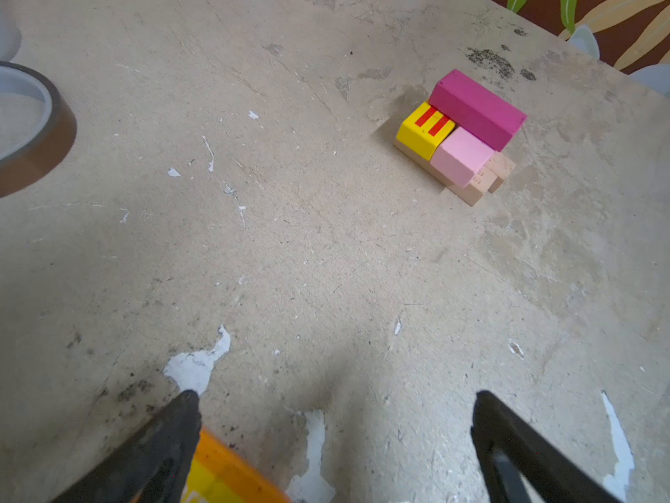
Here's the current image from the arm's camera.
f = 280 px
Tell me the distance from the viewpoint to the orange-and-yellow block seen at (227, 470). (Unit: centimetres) Approx. 10.5cm
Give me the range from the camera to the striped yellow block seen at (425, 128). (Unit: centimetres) Approx. 19.0cm
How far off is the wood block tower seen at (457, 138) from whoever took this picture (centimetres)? Approx. 19.0cm
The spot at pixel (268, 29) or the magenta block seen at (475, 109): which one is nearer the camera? The magenta block seen at (475, 109)
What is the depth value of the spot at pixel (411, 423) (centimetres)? Approx. 13.5cm
